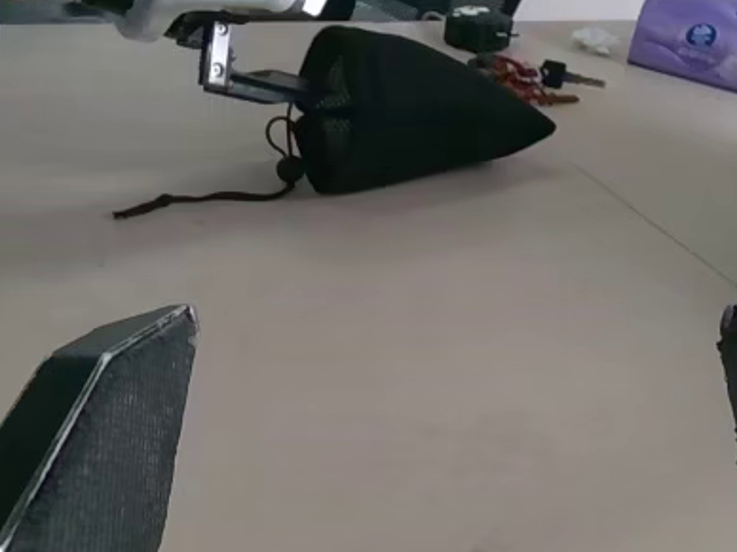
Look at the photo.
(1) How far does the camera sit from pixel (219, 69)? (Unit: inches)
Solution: 14 inches
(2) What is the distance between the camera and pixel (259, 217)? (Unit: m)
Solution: 0.40 meters
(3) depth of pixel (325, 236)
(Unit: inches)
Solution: 15 inches
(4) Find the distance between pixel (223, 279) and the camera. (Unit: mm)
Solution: 348 millimeters
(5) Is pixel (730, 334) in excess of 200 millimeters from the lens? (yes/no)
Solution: no
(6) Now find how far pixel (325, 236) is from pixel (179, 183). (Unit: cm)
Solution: 10 centimeters
